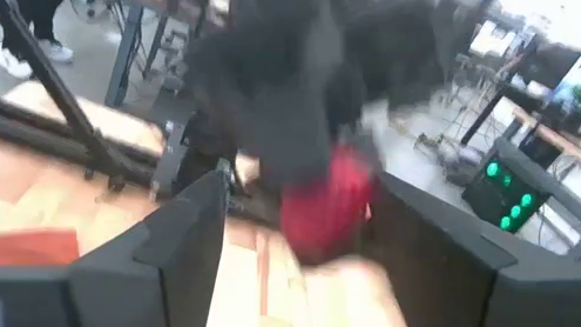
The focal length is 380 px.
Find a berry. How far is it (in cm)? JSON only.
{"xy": [331, 202], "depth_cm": 10.2}
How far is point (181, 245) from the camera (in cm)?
6.3
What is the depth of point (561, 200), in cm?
274.5
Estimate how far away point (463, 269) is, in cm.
6.1
